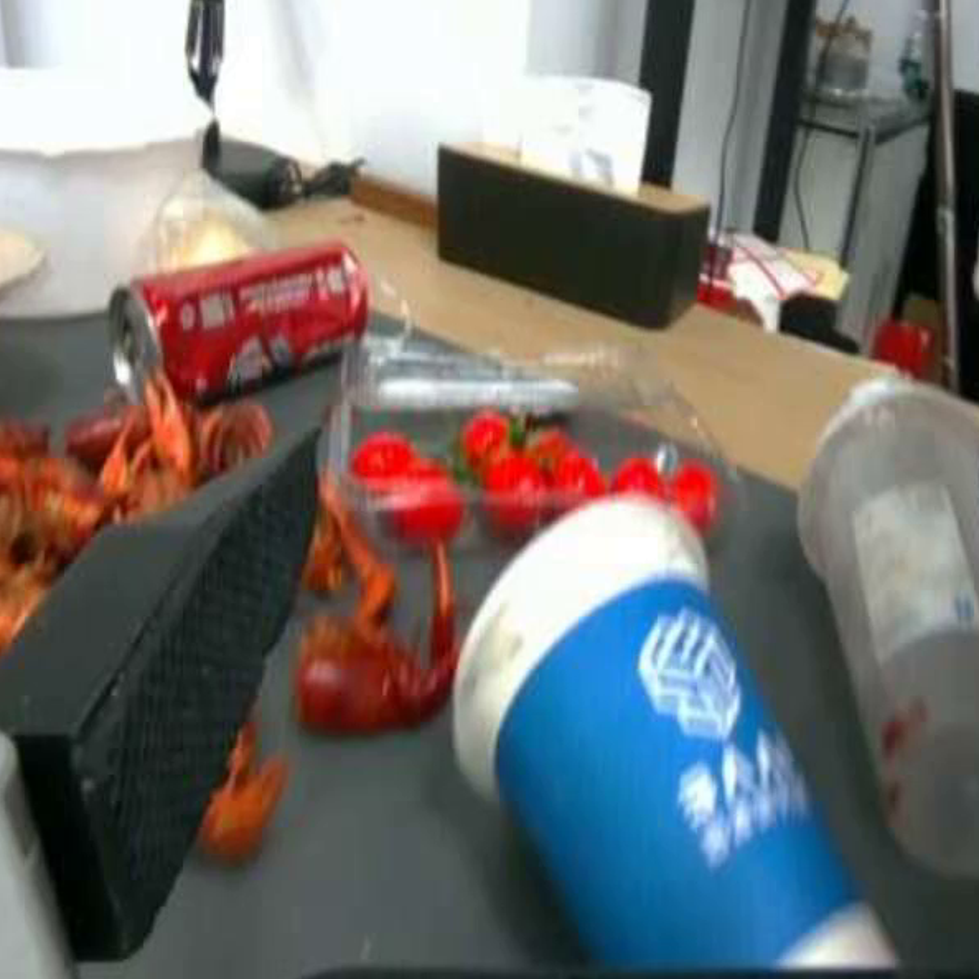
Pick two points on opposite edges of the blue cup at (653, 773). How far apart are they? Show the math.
True size ≈ 7.1 cm
Endpoints: (523, 834), (768, 720)
Apparent size = √((768 - 523)² + (834 - 720)²) = 270 px
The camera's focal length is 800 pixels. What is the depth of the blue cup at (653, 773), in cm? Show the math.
Distance = focal length × true size / apparent size = 800 × 7.1 / 270 = 21.0 cm
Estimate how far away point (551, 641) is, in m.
0.22
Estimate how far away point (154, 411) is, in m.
0.38
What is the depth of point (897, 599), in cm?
28.9
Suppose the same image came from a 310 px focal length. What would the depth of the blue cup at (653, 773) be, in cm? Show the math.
Distance = focal length × true size / apparent size = 310 × 7.1 / 270 = 8.2 cm
